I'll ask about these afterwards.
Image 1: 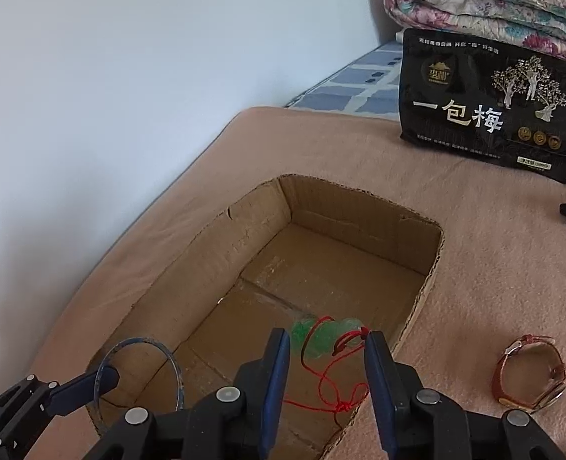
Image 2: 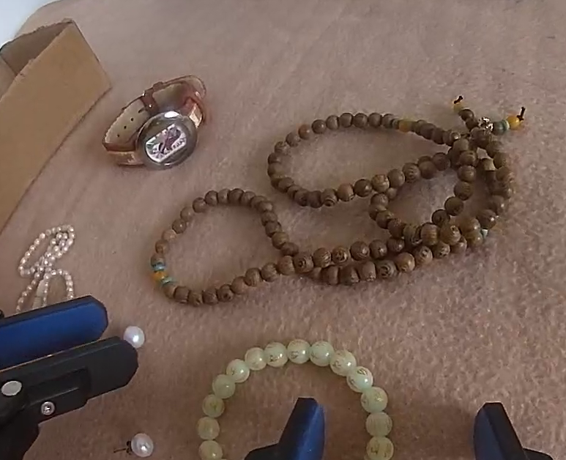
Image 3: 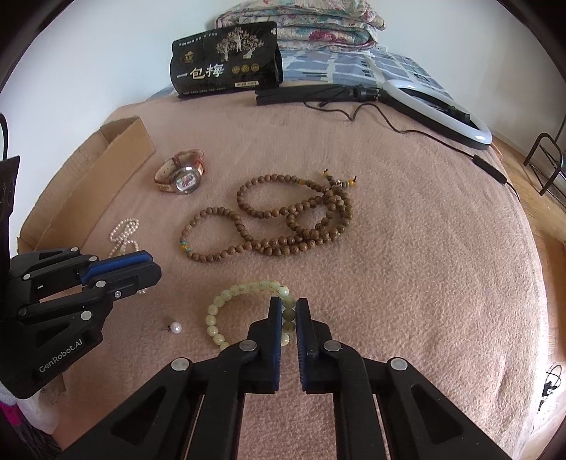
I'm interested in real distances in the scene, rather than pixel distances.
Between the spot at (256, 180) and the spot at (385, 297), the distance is 15 cm.
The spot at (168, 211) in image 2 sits 21 cm from the camera.
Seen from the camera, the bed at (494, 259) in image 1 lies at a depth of 23 cm.
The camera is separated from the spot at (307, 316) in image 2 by 15 cm.
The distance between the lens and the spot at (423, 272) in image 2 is 15 cm.
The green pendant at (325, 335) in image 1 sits 22 cm from the camera.
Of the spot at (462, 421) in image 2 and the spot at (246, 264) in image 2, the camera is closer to the spot at (462, 421) in image 2.
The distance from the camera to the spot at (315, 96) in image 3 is 29 cm.
